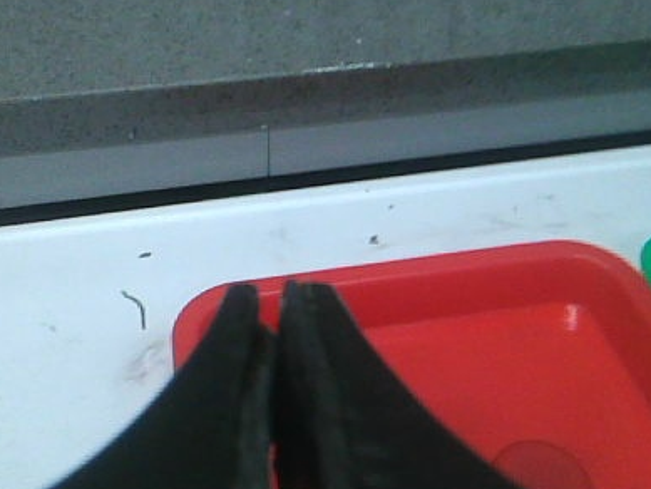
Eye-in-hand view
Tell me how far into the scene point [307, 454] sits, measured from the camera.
roughly 0.092 metres
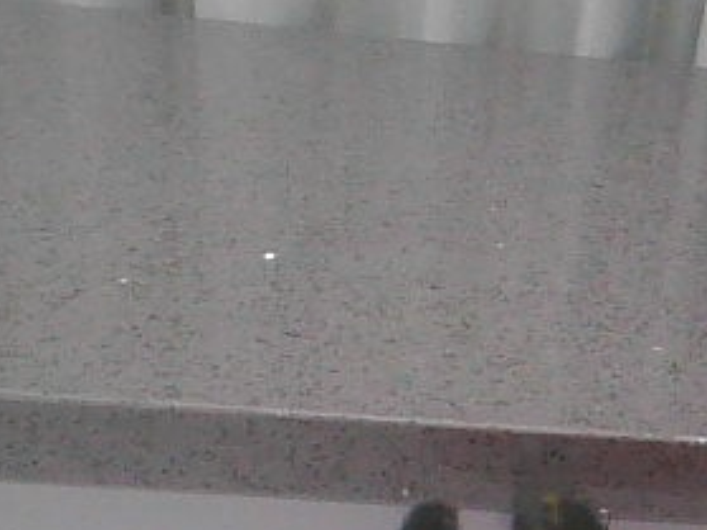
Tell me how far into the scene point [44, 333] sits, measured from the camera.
roughly 0.564 metres
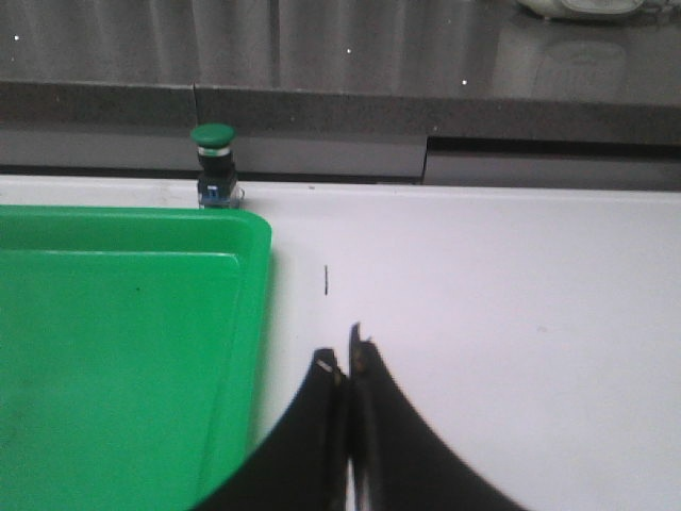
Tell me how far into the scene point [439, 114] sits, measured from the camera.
roughly 0.501 metres
